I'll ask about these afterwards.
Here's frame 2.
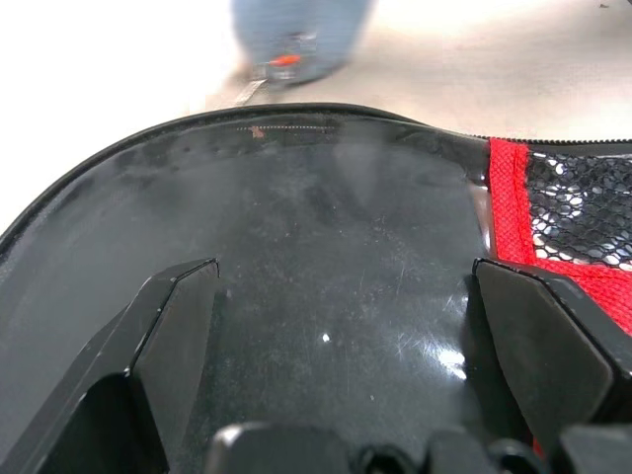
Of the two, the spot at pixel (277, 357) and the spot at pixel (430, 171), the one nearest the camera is the spot at pixel (277, 357).
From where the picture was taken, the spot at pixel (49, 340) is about 102 millimetres away.
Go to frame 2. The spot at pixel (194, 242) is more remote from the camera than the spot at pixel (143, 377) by 59 millimetres.
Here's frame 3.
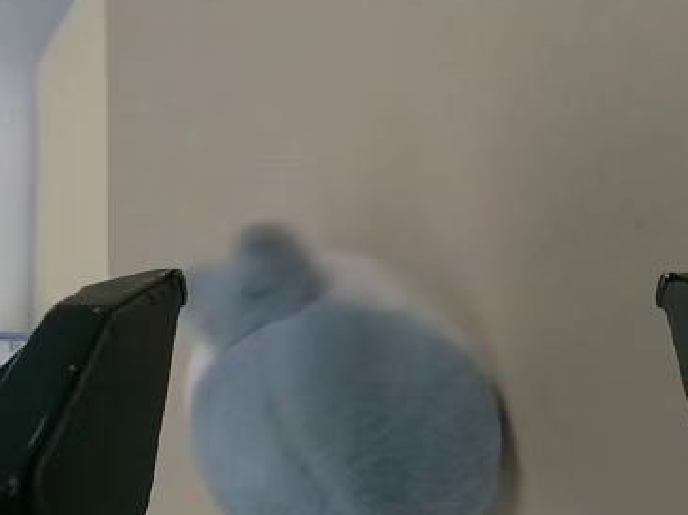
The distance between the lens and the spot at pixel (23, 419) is 65 millimetres.
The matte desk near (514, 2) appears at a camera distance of 189 millimetres.
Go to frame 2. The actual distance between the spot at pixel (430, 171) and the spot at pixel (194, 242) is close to 78 millimetres.
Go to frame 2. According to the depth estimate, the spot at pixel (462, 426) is 86 millimetres from the camera.
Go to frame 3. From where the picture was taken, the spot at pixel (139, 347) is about 85 millimetres away.
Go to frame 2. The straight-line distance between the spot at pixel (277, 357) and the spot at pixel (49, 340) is 61 millimetres.
